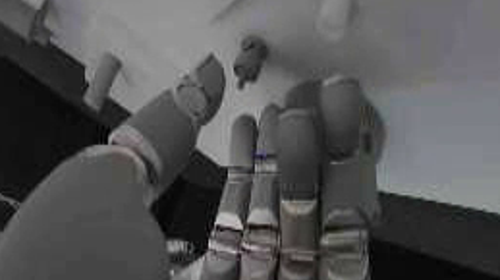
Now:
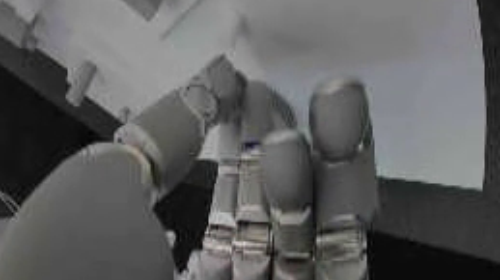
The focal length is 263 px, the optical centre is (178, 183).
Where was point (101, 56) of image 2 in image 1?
[127, 49]
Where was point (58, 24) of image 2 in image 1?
[74, 8]
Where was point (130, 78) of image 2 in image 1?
[163, 75]
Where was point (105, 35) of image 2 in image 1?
[133, 20]
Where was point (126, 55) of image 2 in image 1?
[160, 45]
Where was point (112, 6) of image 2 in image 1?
out of view
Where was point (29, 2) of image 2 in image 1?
out of view
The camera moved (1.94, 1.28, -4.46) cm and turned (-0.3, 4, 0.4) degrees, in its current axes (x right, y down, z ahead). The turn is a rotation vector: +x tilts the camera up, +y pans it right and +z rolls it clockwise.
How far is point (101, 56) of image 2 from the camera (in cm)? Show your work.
In image 1: (127, 49)
Lens distortion: too large to triangulate
Estimated depth ≈ 21.9 cm
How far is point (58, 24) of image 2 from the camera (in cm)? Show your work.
In image 1: (74, 8)
Lens distortion: too large to triangulate
Estimated depth ≈ 21.5 cm
